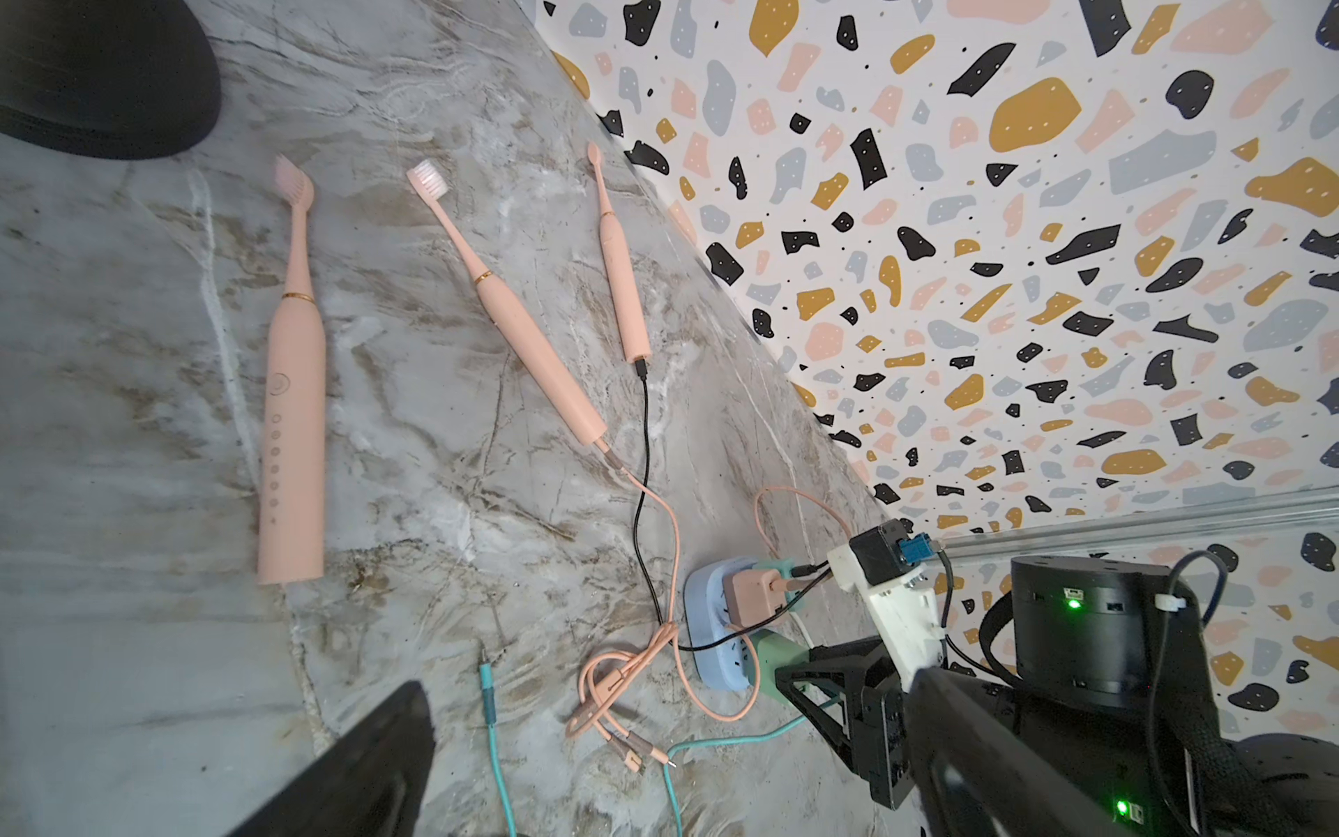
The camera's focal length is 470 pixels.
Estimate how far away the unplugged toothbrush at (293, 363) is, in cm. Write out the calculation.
Physical size ≈ 20.5 cm
Edge pixels: (290, 581), (296, 166)
Size in pixels = √((296 − 290)² + (581 − 166)²) = 415 px
Depth = focal length × physical size / size in pixels = 470 × 20.5 / 415 = 23.2 cm
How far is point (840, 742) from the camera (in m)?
0.314
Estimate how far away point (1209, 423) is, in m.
0.589
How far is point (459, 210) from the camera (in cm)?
34.8
